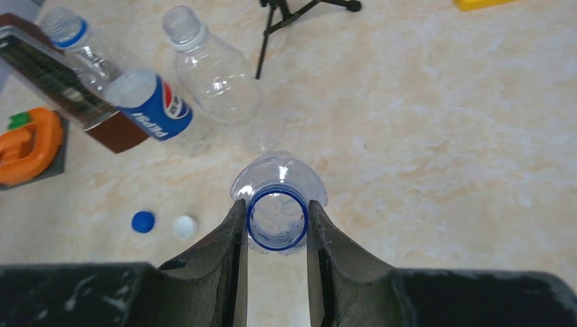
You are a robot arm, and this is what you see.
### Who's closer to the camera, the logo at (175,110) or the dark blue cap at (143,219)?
Closer: the logo

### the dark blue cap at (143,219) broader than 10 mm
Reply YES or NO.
YES

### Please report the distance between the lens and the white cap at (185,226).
The white cap at (185,226) sits about 383 mm away.

